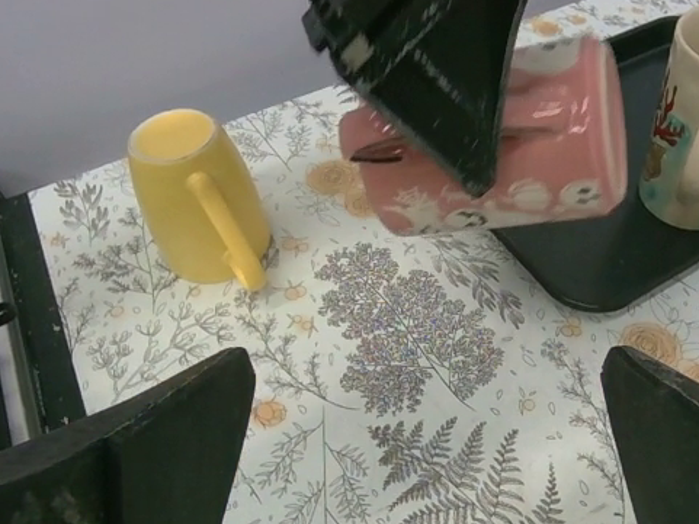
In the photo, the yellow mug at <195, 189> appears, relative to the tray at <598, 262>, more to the left.
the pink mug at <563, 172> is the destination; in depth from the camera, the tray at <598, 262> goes closer
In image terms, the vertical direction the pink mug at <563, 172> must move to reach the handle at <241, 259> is down.
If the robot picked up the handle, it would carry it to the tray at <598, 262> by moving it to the right in the frame.
